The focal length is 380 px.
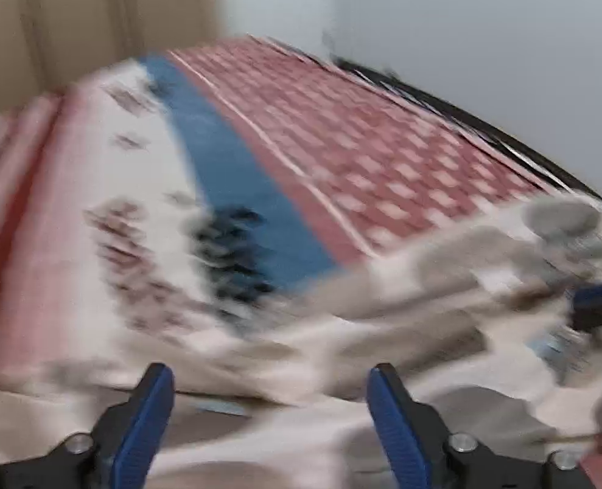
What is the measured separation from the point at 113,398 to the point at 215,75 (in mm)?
707

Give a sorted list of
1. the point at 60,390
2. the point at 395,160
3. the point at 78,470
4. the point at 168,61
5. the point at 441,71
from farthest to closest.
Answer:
the point at 441,71, the point at 168,61, the point at 395,160, the point at 60,390, the point at 78,470

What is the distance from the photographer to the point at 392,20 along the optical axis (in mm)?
1978

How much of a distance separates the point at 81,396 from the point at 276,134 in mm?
384

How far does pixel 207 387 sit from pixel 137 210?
0.740 feet

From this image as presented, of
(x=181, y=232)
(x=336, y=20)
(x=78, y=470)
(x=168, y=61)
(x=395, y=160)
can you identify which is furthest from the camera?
(x=336, y=20)

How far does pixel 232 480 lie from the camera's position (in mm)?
161

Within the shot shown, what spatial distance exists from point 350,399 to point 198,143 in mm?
389

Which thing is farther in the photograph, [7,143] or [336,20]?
[336,20]

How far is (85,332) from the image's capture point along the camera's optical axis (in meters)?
0.24

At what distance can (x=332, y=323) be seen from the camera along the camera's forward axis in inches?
9.39

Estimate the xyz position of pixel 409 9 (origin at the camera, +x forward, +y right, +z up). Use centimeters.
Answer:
(180.3, 65.9, 138.0)

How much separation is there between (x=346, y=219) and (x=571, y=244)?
0.718ft

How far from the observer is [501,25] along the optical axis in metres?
1.33

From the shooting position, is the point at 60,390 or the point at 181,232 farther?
the point at 181,232

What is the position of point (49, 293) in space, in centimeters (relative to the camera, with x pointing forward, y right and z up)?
(27.5, -22.3, -4.0)

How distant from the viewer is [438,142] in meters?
0.45

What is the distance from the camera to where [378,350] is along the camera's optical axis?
0.22m

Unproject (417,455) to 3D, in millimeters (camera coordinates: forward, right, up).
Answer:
(72, 27, -47)

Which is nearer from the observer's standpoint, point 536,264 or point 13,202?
point 536,264

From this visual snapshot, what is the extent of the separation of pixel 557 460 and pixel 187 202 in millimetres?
362

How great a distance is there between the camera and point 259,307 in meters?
0.26

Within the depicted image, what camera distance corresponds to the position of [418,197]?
0.35 m
